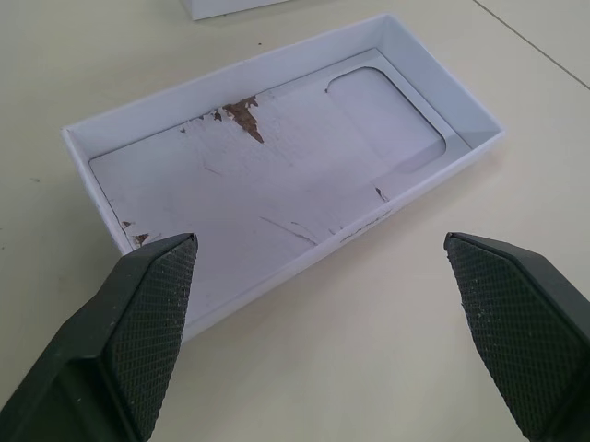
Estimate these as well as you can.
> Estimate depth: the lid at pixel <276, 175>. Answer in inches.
8.3 in
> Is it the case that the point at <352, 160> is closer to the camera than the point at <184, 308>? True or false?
false
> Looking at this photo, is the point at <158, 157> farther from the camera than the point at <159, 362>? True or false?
true
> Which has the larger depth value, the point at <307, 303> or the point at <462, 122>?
the point at <462, 122>
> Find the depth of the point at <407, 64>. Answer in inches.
10.1 in
